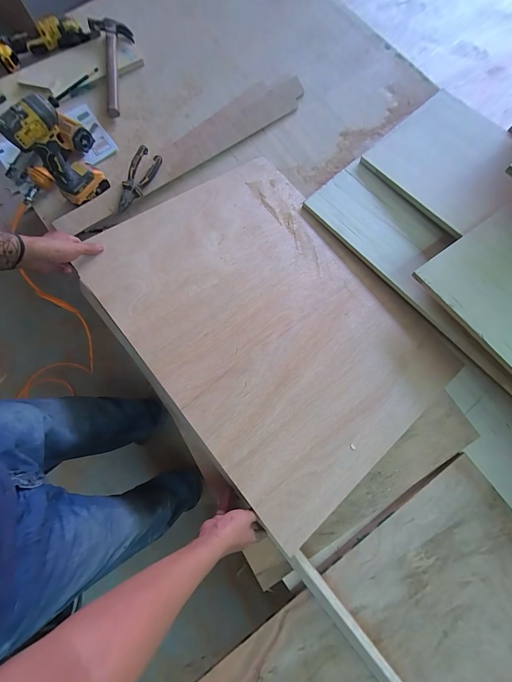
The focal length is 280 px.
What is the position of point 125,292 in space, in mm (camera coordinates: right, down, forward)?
(-278, -106, 608)

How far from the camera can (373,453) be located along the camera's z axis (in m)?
0.595

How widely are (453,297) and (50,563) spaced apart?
2.901ft

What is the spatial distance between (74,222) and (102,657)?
0.822 m

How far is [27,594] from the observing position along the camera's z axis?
1.337 ft

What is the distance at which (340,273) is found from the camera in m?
0.723

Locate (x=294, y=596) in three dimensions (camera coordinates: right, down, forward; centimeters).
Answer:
(8.0, 52.2, 58.6)

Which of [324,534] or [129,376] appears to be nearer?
[324,534]

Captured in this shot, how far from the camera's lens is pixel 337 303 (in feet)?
2.284

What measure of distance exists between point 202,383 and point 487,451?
2.165 ft

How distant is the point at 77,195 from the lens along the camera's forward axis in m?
0.733

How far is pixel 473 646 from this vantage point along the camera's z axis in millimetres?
556

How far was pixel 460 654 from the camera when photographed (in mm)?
557

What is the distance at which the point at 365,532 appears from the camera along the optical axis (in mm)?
612

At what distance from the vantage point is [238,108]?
811 mm

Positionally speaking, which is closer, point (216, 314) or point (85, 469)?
point (216, 314)

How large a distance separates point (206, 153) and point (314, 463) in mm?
853

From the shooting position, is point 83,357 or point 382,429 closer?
point 382,429

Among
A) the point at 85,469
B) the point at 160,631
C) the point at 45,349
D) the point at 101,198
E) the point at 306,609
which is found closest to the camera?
the point at 160,631

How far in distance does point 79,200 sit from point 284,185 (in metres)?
0.548

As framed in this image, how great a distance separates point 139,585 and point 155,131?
40.49 inches

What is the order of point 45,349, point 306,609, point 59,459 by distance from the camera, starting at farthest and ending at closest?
1. point 45,349
2. point 59,459
3. point 306,609

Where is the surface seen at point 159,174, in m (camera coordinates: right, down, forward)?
(-0.263, -0.457, 0.771)
